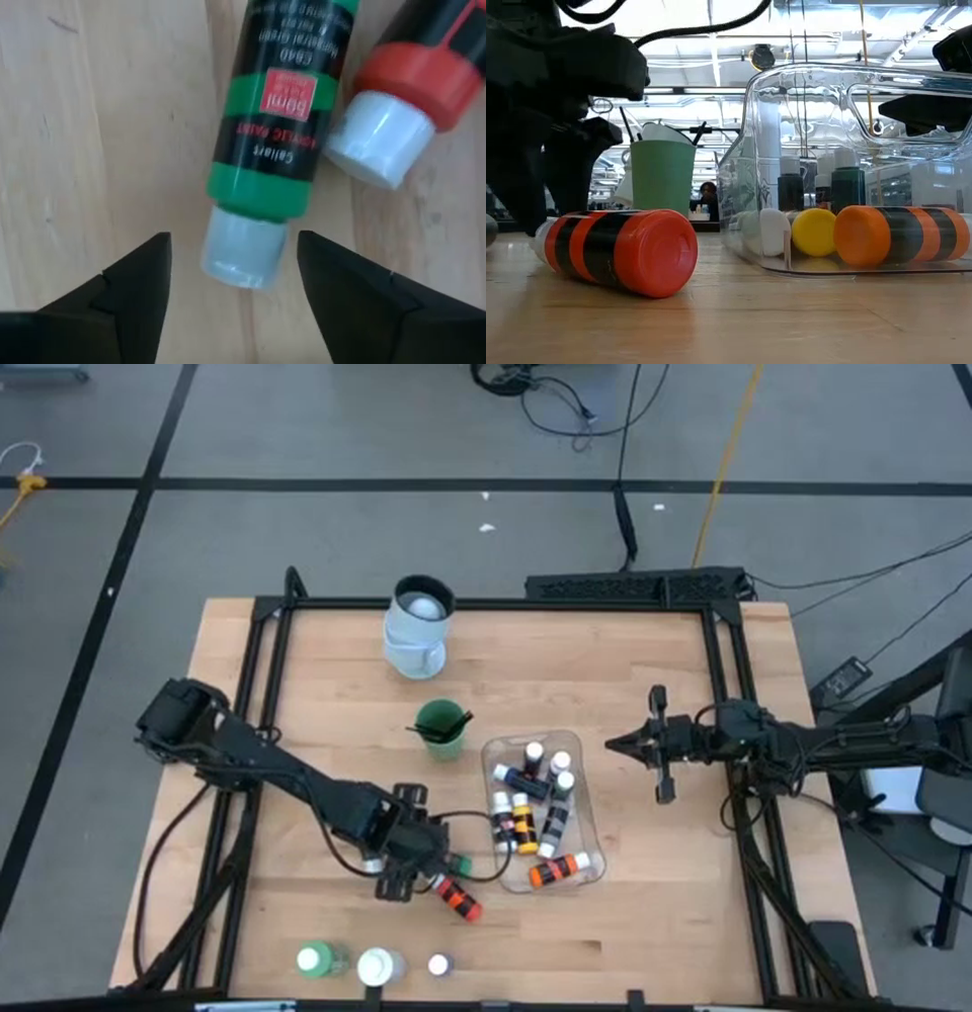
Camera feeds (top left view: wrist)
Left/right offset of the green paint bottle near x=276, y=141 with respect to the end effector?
right by 0.011 meters
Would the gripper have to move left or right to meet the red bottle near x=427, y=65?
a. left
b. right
b.
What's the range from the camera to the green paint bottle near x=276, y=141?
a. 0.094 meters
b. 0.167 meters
a.
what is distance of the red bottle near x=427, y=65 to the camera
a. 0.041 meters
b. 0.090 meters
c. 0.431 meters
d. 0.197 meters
b.
